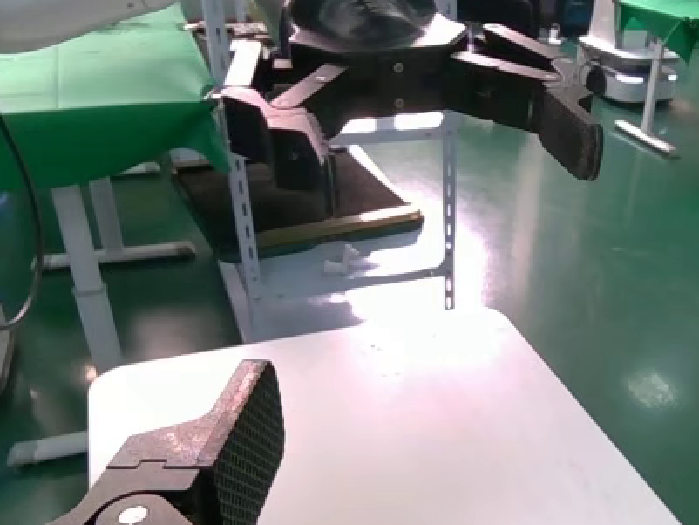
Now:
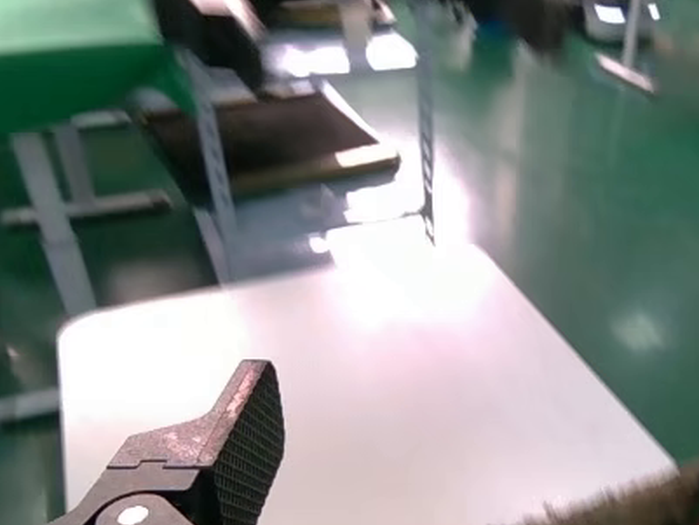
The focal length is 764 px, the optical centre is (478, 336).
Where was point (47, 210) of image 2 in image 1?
[80, 258]
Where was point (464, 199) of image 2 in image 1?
[483, 256]
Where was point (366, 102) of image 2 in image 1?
[390, 158]
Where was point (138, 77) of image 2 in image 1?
[176, 137]
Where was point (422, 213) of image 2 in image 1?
[443, 272]
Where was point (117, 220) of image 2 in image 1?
[143, 267]
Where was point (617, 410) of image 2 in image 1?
[633, 477]
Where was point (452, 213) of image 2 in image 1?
[471, 271]
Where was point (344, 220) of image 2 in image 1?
[365, 276]
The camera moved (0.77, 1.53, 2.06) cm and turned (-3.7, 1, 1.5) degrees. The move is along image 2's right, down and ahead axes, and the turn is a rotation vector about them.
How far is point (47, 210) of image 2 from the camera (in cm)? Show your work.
Same point in image 1: (80, 258)
Lens distortion: small
With the camera's turn undone = (80, 258) rotated by (3.7, -1, -1.5) degrees = (57, 218)
Parallax in x = 57 - 47 = 10 px
Pixels from centre = 57 - 478 = -421 px
Depth = (focal length × move right - pixels from centre × move ahead) / parallax = (764 × 0.77 - (-421) × 2.06) / 10 = (588.28 - (-867.26)) / 10 = 1455.54 / 10 = 145.6 cm
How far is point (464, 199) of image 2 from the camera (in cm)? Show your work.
Same point in image 1: (483, 256)
Lens distortion: small
With the camera's turn undone = (483, 256) rotated by (3.7, -1, -1.5) degrees = (467, 206)
Parallax in y = 206 - 199 = 7 px, too small to triangulate
Depth ≈ 256.6 cm
